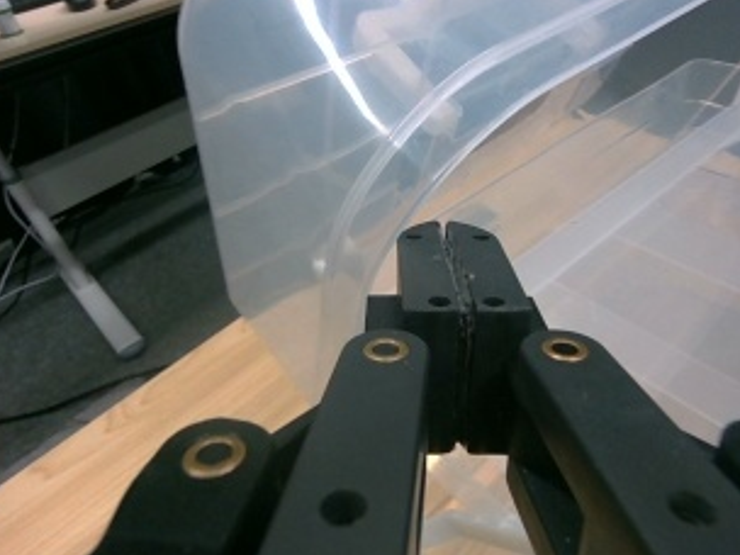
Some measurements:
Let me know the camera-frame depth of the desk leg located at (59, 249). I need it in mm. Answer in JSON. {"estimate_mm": 1496}
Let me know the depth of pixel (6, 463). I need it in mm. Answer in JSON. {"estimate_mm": 1191}
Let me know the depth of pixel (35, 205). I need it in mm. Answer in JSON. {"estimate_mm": 1416}
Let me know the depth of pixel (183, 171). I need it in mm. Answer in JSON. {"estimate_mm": 2104}
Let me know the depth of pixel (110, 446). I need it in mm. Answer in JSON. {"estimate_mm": 380}
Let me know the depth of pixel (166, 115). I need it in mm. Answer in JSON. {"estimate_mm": 1607}
